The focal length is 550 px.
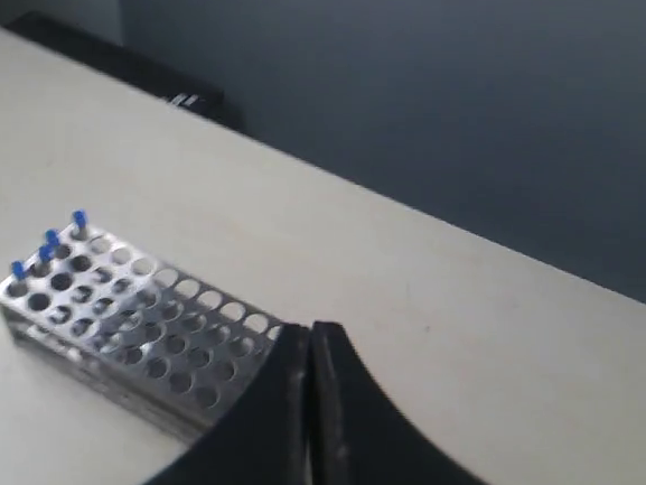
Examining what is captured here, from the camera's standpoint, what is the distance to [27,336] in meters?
0.528

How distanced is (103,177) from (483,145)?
57.5 cm

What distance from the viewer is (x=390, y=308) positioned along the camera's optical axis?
66.0 centimetres

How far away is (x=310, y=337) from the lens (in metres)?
0.109

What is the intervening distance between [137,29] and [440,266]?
917 millimetres

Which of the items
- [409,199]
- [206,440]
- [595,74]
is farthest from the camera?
[409,199]

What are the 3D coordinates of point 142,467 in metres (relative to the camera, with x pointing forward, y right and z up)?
(0.508, -0.162, -0.202)

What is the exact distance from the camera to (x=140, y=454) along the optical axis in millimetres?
516

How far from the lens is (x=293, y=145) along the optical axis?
1191 millimetres

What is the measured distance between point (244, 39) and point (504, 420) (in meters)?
0.853

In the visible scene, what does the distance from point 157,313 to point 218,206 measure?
243 mm

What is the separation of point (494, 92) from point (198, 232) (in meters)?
0.476

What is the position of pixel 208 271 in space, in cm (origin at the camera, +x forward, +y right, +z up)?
(66.1, -13.7, -3.5)

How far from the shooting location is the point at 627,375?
2.111 ft

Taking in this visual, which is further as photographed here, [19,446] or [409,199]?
[409,199]

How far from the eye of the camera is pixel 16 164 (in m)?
0.732

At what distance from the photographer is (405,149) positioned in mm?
985

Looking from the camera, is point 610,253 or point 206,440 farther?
point 610,253

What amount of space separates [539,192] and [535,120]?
13.1 cm

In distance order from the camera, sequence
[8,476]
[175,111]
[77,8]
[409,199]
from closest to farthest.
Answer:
1. [8,476]
2. [175,111]
3. [409,199]
4. [77,8]

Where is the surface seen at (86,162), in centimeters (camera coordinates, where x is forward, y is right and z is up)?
(75.1, -32.3, 10.9)

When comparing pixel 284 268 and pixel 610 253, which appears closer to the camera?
pixel 284 268

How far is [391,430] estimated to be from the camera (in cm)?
7.8
